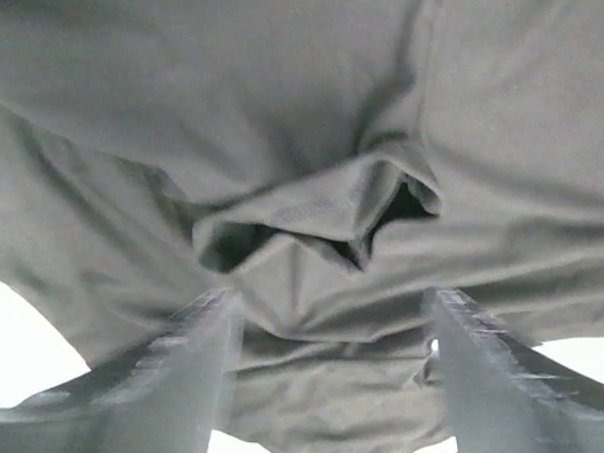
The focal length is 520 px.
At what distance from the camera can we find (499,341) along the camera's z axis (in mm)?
99

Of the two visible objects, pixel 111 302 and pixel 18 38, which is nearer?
pixel 18 38

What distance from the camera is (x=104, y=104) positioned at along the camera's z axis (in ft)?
0.697

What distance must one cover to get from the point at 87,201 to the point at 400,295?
166 mm

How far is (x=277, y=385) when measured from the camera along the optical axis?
12.89 inches

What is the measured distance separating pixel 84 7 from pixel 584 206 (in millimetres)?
242

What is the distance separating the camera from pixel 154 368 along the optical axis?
0.298 feet

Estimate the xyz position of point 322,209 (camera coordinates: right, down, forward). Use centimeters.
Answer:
(1.0, -0.8, 24.4)

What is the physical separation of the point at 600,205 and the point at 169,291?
0.228 metres

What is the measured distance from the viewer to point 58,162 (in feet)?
0.749

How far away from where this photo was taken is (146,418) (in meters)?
0.085

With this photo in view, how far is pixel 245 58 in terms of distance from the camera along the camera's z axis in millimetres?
203

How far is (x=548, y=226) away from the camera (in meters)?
0.266

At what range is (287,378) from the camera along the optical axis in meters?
0.320

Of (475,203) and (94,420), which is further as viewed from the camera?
(475,203)

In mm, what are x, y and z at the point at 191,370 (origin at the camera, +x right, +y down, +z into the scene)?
(-23, 30, 110)

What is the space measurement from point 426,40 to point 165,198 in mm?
132

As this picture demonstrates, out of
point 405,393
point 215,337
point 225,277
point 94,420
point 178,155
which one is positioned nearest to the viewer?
point 94,420

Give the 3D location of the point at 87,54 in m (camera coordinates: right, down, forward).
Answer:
(-0.080, -0.064, 0.200)

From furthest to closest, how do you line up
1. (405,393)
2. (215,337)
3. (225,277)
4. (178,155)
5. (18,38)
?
(405,393)
(225,277)
(178,155)
(18,38)
(215,337)

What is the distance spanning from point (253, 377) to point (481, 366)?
235 mm

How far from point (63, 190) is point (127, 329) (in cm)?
8.8

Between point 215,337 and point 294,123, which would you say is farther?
point 294,123
